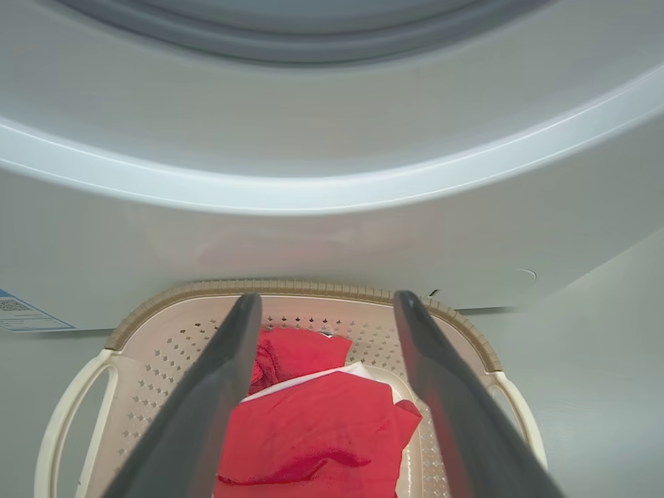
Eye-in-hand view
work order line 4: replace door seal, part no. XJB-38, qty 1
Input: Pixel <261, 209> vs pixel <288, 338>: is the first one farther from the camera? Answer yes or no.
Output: no
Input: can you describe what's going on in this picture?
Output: a beige laundry basket with red fabric items and a bit of white in it sits in front of a pale appliance with a big round door. two dark, blurry gripper fingers reach in from the bottom over the basket. part of a blue and white label shows at the left edge.
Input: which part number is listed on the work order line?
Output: the part number listed is XJB-38.
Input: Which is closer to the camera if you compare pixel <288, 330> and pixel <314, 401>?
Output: pixel <314, 401>
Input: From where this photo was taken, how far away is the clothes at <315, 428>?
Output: 19.2 centimeters
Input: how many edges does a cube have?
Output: twelve edges
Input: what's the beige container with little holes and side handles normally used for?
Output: it's normally used for holding and carrying laundry.
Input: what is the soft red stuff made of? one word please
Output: fabric
